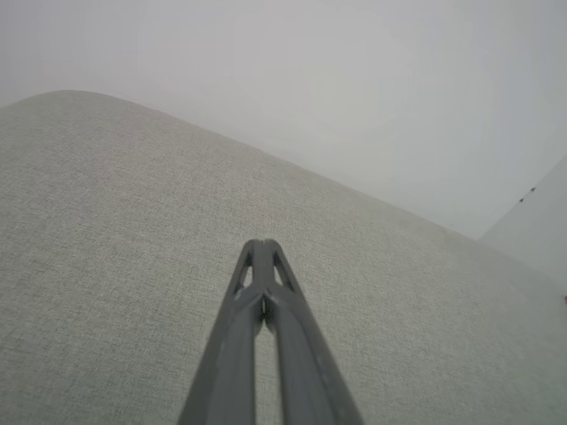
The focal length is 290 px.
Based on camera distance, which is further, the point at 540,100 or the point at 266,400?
the point at 540,100

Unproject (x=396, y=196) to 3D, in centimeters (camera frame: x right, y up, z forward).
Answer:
(28.9, 4.0, 76.4)

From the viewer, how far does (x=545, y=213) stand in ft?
2.723

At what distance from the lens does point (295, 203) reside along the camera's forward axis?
0.332m

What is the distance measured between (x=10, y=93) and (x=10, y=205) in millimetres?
565

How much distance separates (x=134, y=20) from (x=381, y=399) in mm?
663

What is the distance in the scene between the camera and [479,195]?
2.553ft

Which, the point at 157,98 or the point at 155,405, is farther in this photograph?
the point at 157,98

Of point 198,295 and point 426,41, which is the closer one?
point 198,295

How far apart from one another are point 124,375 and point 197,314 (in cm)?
5.4

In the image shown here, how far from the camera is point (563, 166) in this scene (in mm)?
741

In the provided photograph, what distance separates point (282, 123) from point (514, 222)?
2.363ft

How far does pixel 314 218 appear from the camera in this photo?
323mm

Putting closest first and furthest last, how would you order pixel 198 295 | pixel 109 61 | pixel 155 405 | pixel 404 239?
pixel 155 405, pixel 198 295, pixel 404 239, pixel 109 61

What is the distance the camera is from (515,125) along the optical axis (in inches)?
26.11

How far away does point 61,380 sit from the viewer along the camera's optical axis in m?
0.144

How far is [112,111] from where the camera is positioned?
36.3 cm

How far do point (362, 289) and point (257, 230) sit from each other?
108 mm

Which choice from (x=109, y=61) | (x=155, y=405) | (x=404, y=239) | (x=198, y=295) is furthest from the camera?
(x=109, y=61)

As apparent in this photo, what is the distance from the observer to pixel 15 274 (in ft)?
0.552

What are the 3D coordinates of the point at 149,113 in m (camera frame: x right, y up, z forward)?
(-0.189, 0.140, 0.395)

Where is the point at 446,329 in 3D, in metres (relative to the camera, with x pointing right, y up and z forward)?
(0.147, -0.105, 0.271)

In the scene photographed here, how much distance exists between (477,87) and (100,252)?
0.726 metres
